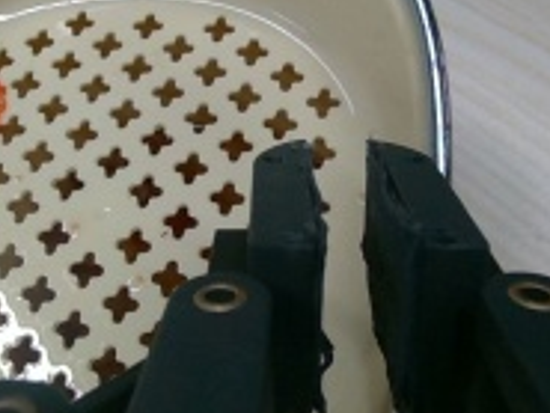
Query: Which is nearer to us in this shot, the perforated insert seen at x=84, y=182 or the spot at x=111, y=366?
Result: It's the spot at x=111, y=366.
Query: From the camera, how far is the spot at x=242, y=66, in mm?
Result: The camera is 155 millimeters from the spot at x=242, y=66.
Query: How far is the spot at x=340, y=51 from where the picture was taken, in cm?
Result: About 14.8 centimeters from the camera.
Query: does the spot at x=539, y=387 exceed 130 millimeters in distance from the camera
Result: No.
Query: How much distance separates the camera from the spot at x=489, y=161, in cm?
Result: Looks like 24.9 centimeters.
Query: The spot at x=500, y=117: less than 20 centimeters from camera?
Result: No.
